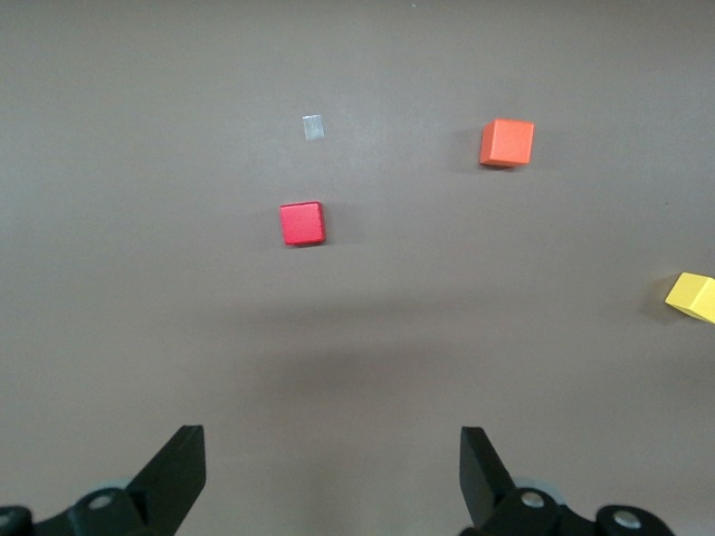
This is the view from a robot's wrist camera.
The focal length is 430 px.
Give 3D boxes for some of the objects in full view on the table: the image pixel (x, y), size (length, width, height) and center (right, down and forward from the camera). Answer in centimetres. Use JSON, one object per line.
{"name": "orange cube", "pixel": [505, 142], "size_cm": [5.4, 5.3, 4.4], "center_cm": [18.7, -15.7, 55.0]}

